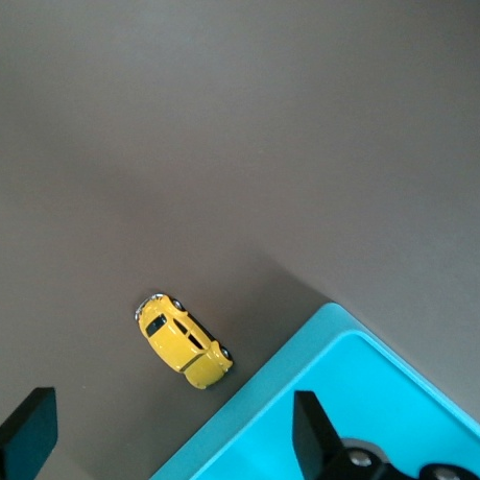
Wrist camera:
### Give me the depth of the yellow beetle car.
A) 67.0 centimeters
B) 38.6 centimeters
B) 38.6 centimeters

### Is the robot's tool lined up with the yellow beetle car, allowing 2 centimeters of error?
A) Yes
B) No
B) No

